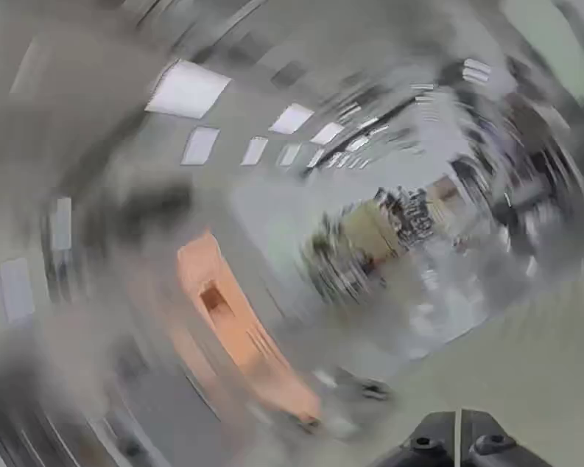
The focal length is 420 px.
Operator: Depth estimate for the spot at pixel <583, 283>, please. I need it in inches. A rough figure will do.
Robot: 35
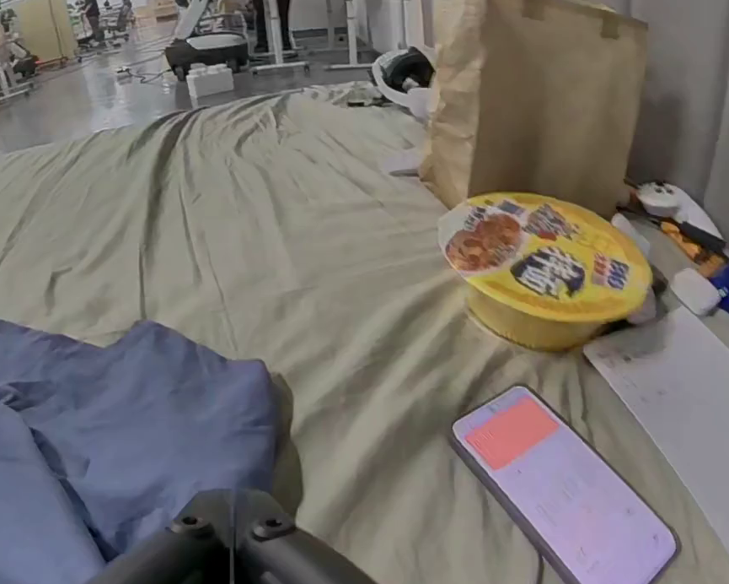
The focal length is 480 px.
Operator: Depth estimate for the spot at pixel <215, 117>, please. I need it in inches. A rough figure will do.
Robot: 36
